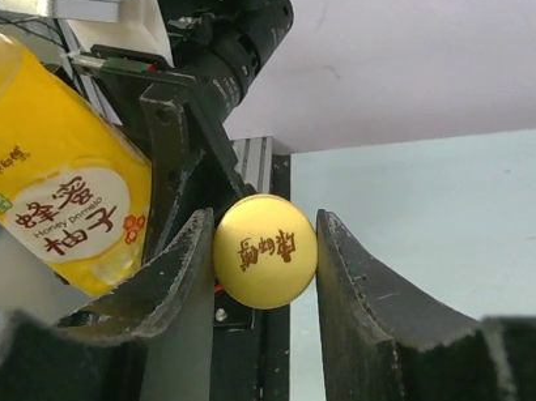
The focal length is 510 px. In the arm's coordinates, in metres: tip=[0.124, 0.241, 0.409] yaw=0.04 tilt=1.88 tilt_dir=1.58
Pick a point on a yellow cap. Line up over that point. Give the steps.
Yellow cap: pixel (264, 238)
Spot straight below the gripper: below the picture
Gap right in the picture ~ 0.002 m
Gap up in the picture ~ -0.025 m (as if seen from straight overhead; perspective puts the point's pixel above the landing spot)
Picture right, in the arm's axes = (cos(yaw), sin(yaw)) = (cos(0.04), sin(0.04)) = (0.999, 0.040)
Picture up, in the arm's axes = (-sin(yaw), cos(yaw)) = (-0.040, 0.999)
Move = gap right * picture right + gap up * picture up = 0.002 * (0.999, 0.040) + (-0.025) * (-0.040, 0.999) = (0.003, -0.025) m
Goal = tip + move = (0.124, 0.241) + (0.003, -0.025) = (0.127, 0.216) m
Length of the move = sqrt(0.003**2 + (-0.025)**2) = 0.025 m
Lined up before the move (within 0.02 m)? 0.025 >= 0.02, so no
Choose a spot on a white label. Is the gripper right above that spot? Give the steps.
White label: pixel (67, 217)
Spot straight below the gripper: below the picture
Gap right in the picture ~ -0.094 m
Gap up in the picture ~ 0.059 m
Picture right, in the arm's axes = (cos(yaw), sin(yaw)) = (cos(0.04), sin(0.04)) = (0.999, 0.040)
Picture up, in the arm's axes = (-sin(yaw), cos(yaw)) = (-0.040, 0.999)
Move = gap right * picture right + gap up * picture up = -0.094 * (0.999, 0.040) + 0.059 * (-0.040, 0.999) = (-0.096, 0.055) m
Goal = tip + move = (0.124, 0.241) + (-0.096, 0.055) = (0.028, 0.296) m
Length of the move = sqrt((-0.096)**2 + 0.055**2) = 0.111 m
Lined up (within 0.02 m)? 0.111 >= 0.02, so no
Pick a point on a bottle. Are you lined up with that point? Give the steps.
Bottle: pixel (26, 146)
Spot straight below the gripper: below the picture
Gap right in the picture ~ -0.095 m
Gap up in the picture ~ 0.053 m
Picture right, in the arm's axes = (cos(yaw), sin(yaw)) = (cos(0.04), sin(0.04)) = (0.999, 0.040)
Picture up, in the arm's axes = (-sin(yaw), cos(yaw)) = (-0.040, 0.999)
Move = gap right * picture right + gap up * picture up = -0.095 * (0.999, 0.040) + 0.053 * (-0.040, 0.999) = (-0.097, 0.049) m
Goal = tip + move = (0.124, 0.241) + (-0.097, 0.049) = (0.027, 0.290) m
Length of the move = sqrt((-0.097)**2 + 0.049**2) = 0.109 m
Lined up (within 0.02 m)? 0.109 >= 0.02, so no
